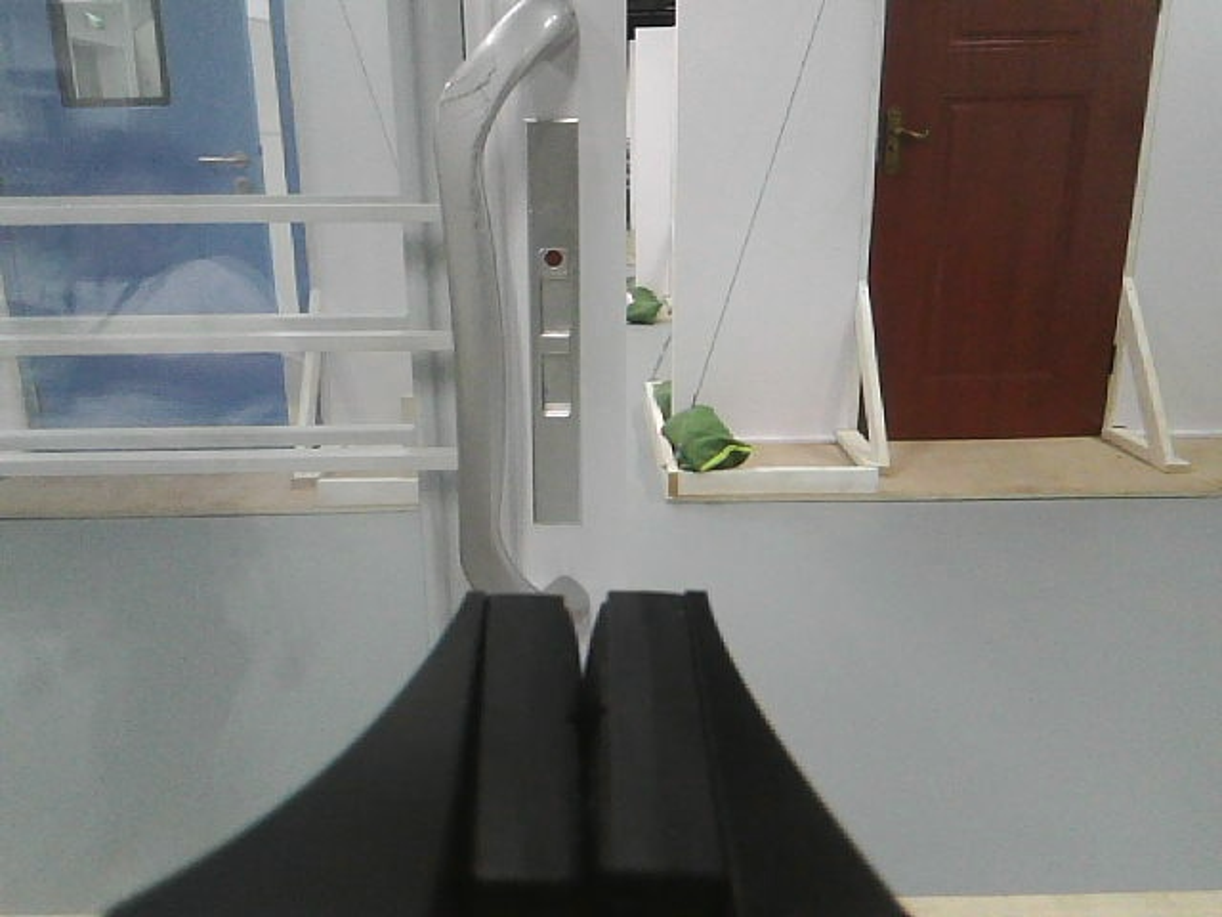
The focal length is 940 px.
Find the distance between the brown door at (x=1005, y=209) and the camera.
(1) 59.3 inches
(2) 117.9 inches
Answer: (2)
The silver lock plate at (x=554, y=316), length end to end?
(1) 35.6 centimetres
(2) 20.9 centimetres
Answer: (2)
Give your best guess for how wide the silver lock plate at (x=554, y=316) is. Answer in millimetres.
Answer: 24 millimetres
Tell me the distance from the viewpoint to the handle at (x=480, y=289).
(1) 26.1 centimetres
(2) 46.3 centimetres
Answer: (2)
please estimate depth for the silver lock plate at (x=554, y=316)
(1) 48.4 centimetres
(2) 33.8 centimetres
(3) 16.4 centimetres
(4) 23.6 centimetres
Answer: (1)
